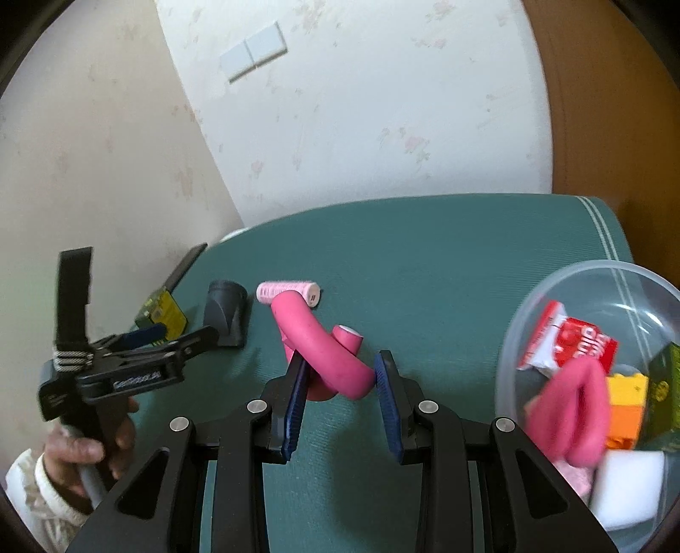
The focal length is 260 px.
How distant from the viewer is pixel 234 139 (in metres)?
0.551

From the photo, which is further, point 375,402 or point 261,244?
point 261,244

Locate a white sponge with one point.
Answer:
(629, 489)

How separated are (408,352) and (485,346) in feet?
0.198

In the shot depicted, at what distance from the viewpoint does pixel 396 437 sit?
0.229 ft

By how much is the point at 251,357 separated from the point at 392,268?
16.5 centimetres

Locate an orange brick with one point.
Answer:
(627, 404)

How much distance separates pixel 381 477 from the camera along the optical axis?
130 millimetres

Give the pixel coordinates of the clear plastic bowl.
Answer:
(586, 272)

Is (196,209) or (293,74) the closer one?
(293,74)

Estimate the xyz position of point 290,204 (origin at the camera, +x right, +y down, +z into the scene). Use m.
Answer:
(-0.134, -0.222, 0.650)

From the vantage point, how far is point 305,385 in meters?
0.100

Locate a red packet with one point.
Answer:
(569, 344)

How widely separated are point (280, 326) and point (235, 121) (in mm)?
637

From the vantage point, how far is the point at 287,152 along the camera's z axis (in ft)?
1.805

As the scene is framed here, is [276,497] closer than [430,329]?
Yes

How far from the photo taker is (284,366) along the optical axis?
224 mm

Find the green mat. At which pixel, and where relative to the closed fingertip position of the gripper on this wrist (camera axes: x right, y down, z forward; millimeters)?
(425, 263), offset (78, -61, 111)

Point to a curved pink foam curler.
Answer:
[323,344]

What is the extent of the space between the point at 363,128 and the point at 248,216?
0.417 metres

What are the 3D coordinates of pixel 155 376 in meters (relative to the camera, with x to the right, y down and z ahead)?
(-0.114, 0.053, 0.124)

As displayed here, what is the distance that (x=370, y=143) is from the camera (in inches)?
19.34

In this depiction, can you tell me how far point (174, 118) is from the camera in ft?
1.494
